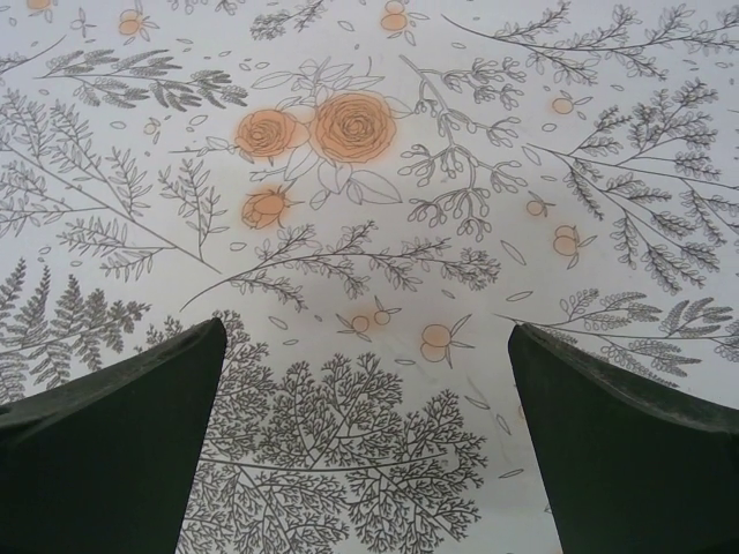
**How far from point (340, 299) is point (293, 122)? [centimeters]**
Approximately 8.9 cm.

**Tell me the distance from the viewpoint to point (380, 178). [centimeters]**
20.2 cm.

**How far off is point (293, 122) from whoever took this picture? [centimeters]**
I'd say 21.3 cm.

